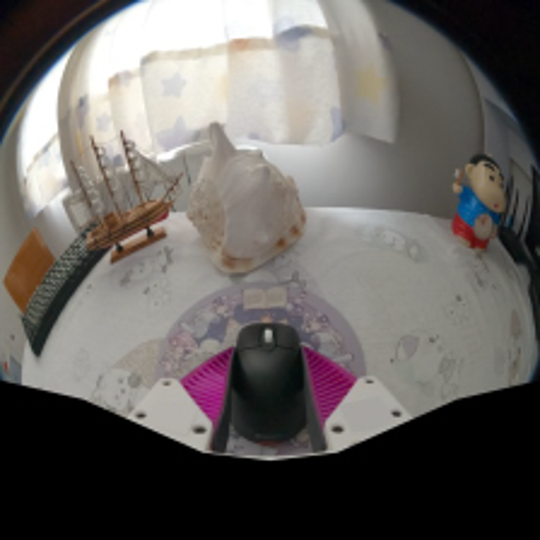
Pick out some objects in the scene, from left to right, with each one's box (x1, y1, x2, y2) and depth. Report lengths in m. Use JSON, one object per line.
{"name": "wooden model sailing ship", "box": [72, 133, 183, 263], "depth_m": 0.286}
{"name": "round purple mouse pad", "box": [157, 282, 366, 378], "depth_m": 0.232}
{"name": "large white seashell", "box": [188, 123, 306, 272], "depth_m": 0.248}

